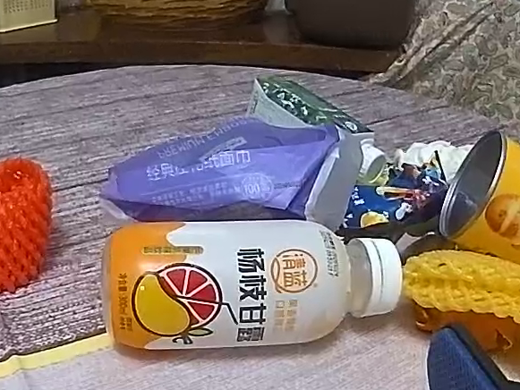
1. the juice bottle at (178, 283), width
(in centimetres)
5.6
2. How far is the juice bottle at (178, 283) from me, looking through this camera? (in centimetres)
23.0
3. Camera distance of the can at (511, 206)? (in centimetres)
24.5
